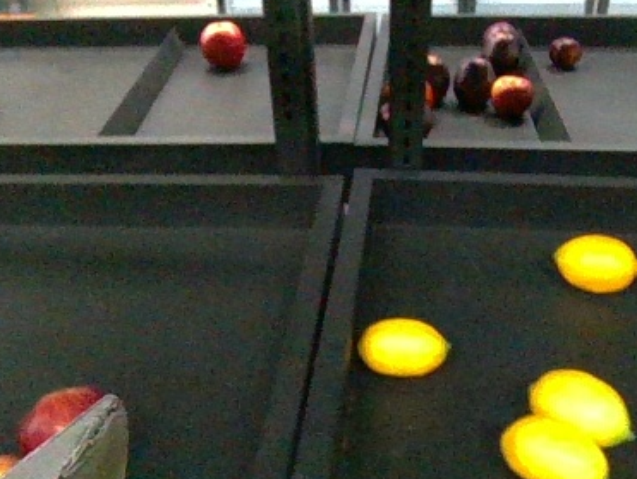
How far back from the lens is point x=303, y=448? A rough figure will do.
50 cm.
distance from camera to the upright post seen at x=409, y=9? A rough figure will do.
81 cm.
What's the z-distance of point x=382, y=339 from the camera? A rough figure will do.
67 cm.
